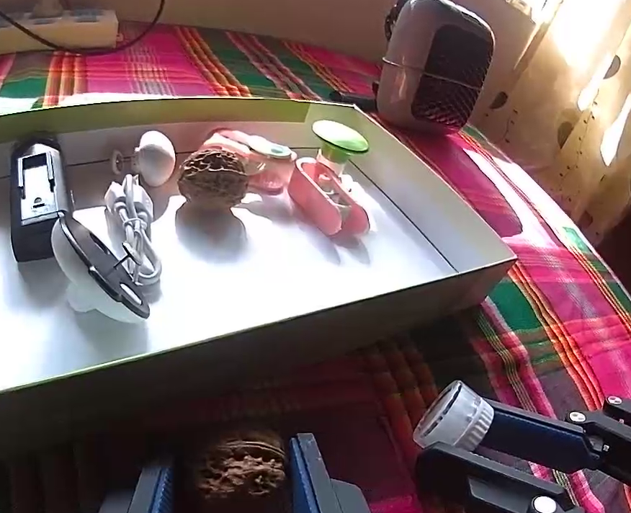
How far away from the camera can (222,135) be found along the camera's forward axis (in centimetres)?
22.3

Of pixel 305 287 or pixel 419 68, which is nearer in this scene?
pixel 305 287

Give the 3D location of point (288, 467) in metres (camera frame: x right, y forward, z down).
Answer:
(-0.006, 0.109, 0.056)

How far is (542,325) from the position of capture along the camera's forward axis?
9.92 inches

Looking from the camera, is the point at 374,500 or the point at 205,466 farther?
the point at 374,500

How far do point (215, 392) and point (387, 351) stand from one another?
7.9 cm

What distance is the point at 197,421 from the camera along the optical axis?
0.128 m

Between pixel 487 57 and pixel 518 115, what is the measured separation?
1.442ft

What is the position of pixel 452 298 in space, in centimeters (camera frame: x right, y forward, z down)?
(6.3, 19.7, 1.7)

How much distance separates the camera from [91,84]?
28.3cm

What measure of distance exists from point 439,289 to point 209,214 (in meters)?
0.109

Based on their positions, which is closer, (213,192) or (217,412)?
(217,412)

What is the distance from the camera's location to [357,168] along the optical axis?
11.67 inches

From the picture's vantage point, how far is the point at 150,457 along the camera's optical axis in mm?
97

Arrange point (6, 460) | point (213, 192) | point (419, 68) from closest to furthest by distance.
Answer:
point (6, 460), point (213, 192), point (419, 68)

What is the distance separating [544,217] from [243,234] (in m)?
0.336

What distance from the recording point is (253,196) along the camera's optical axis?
0.228 meters

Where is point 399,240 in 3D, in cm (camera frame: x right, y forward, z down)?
(4.8, 24.9, -1.0)

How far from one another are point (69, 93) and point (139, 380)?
0.252 m

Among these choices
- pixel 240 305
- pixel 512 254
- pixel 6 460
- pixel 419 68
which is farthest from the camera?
pixel 419 68

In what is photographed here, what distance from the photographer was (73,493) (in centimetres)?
9.6

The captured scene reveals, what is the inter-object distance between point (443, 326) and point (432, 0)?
0.956 feet

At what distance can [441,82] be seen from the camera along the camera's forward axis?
1.229 ft
